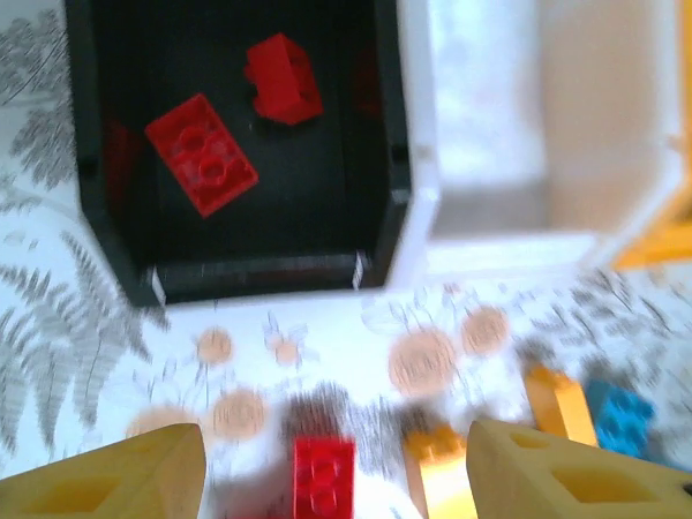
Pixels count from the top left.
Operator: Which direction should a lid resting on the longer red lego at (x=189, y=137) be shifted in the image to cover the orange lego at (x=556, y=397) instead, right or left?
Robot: Right.
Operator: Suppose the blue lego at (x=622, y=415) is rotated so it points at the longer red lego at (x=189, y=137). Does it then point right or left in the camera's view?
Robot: Left.
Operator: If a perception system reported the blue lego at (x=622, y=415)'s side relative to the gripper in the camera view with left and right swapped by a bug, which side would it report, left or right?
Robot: Left.
